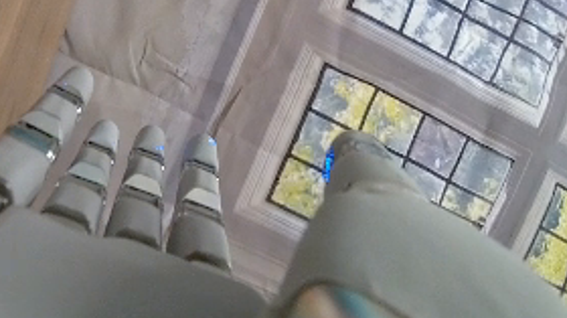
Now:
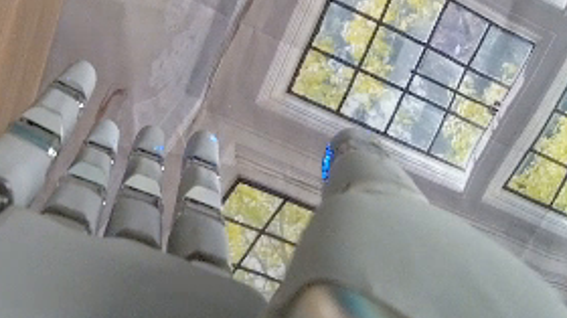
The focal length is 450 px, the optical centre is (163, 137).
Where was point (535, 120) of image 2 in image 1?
[522, 237]
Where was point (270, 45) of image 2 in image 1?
[248, 151]
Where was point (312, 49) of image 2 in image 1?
[292, 157]
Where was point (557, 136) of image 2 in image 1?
[545, 255]
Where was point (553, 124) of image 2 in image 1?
[540, 242]
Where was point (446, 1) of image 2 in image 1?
[422, 115]
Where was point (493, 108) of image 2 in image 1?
[478, 224]
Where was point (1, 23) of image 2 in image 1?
out of view
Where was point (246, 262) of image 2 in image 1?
out of view
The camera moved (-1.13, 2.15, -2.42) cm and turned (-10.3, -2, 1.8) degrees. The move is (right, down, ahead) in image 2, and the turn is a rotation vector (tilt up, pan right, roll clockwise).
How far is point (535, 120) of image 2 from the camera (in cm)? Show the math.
Match in image 1: (522, 237)
Lens distortion: small, but non-square pixels can throw off triangulation
Estimated depth ≈ 58.8 cm
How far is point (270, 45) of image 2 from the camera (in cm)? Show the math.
Match in image 1: (248, 151)
Lens distortion: small, but non-square pixels can throw off triangulation
Estimated depth ≈ 54.2 cm
